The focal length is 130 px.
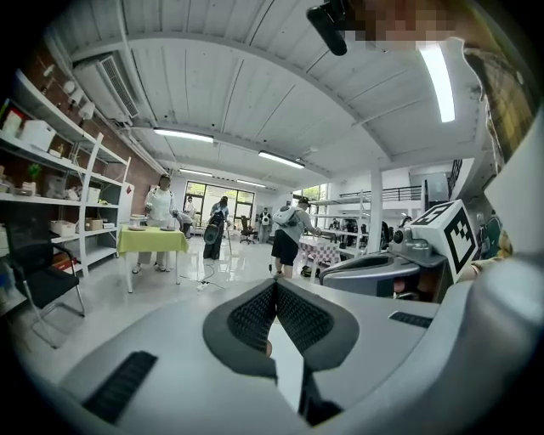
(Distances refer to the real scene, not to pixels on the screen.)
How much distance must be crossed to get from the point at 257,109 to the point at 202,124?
4.176ft

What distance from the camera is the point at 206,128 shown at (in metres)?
2.283

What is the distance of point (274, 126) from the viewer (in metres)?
2.167

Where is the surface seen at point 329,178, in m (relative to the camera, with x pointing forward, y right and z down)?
(4.008, 1.896, -1.272)

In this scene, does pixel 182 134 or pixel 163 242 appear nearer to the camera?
pixel 163 242

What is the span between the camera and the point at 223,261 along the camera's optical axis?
9.597 feet

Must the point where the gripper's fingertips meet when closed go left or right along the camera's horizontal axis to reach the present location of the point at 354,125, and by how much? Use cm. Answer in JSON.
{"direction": "right", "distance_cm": 122.2}

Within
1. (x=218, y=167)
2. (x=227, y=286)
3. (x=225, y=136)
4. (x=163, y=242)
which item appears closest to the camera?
(x=163, y=242)

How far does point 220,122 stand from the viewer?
2.114 metres

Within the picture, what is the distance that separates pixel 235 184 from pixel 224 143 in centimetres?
313.9

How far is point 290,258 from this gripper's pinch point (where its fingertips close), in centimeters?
211.3

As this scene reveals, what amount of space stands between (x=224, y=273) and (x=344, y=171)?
420.2 centimetres

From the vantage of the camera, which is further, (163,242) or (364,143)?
(364,143)

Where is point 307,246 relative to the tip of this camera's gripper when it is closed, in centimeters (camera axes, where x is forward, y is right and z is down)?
(212.6, 61.3, 49.2)

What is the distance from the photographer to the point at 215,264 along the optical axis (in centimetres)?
260.1

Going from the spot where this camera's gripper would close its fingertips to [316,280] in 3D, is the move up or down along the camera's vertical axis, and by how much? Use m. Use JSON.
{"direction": "down", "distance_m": 1.278}

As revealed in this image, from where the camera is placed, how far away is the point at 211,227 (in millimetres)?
2705

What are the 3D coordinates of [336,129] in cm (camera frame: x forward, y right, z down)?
(196.3, 117.1, -161.5)

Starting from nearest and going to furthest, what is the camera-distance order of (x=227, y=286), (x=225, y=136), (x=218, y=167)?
1. (x=227, y=286)
2. (x=225, y=136)
3. (x=218, y=167)

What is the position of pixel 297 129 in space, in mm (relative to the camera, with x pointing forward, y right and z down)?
(2193, 471, -1698)

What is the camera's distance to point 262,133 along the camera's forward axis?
8.029ft

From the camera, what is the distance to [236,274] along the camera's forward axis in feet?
7.578

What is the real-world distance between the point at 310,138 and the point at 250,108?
134.1 cm

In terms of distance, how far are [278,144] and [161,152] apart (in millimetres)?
3772

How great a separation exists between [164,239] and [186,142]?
111.20 inches

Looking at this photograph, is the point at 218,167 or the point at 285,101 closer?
the point at 285,101

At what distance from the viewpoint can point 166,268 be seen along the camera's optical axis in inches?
70.74
